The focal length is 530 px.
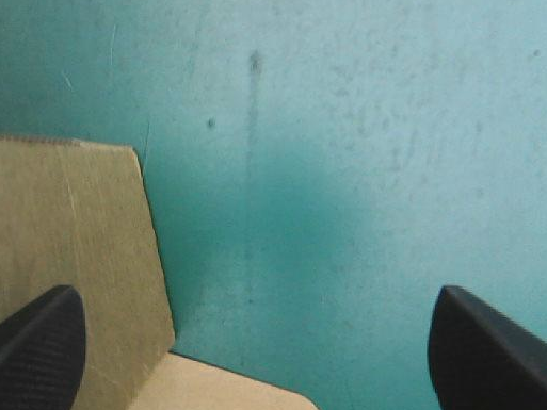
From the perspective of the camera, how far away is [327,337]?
26.6 centimetres

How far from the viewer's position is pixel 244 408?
270 mm

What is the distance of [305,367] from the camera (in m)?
0.268

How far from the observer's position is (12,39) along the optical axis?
25.7 cm

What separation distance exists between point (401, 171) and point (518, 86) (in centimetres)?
6.7

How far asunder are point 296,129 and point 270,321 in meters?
0.097

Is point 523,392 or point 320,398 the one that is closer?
point 523,392

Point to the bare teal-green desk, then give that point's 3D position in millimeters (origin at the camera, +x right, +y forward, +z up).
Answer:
(357, 114), at (41, 257, 44)

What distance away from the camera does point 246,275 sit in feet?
0.869

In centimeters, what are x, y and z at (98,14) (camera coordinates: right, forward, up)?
(-8.7, 25.6, 9.5)

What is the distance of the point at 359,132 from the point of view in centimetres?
25.7

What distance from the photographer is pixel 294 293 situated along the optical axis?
0.265 metres

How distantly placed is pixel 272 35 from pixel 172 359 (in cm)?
16.9

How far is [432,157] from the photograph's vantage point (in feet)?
0.844

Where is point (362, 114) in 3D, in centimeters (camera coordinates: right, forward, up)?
(4.3, 25.7, 4.4)

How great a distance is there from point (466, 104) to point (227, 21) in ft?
0.399

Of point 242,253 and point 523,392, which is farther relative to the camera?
point 242,253
